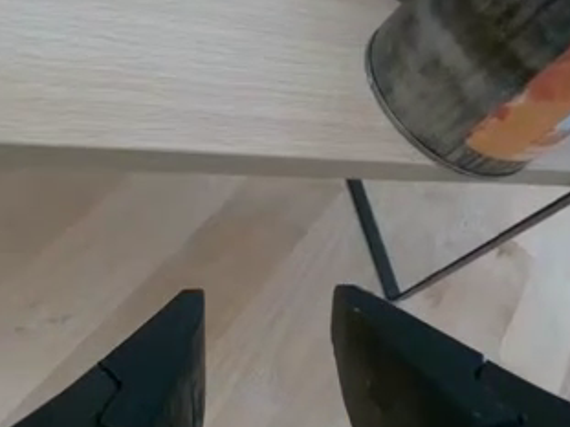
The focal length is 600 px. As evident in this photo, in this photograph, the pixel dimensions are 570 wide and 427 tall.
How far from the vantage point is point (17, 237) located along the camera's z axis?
0.913 feet

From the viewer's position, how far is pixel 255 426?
0.292 metres

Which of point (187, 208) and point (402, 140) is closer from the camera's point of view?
point (402, 140)

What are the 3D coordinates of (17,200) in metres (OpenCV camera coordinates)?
(-0.136, -0.006, 0.287)

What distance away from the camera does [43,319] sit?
0.871 ft

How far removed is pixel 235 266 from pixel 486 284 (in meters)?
0.188

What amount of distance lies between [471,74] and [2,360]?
21.9 cm

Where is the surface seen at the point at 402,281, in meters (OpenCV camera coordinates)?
(0.072, 0.042, 0.386)

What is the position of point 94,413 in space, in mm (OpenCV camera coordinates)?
(-20, 21, 61)

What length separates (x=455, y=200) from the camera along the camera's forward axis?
0.450 meters

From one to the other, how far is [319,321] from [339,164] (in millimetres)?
164

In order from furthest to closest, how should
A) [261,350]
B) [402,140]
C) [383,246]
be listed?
[383,246], [261,350], [402,140]

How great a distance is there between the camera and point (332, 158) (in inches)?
7.64

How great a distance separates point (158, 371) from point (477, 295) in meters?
0.370

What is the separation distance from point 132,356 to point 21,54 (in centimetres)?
11.5

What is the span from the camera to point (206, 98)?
0.181 m

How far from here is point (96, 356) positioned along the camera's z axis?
270 millimetres

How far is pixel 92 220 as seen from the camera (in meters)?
0.303

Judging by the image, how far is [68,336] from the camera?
10.56 inches

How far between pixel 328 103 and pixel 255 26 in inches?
1.49

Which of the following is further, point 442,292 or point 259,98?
point 442,292

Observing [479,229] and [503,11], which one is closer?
[503,11]

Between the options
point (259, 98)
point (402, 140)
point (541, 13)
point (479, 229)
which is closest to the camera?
point (541, 13)
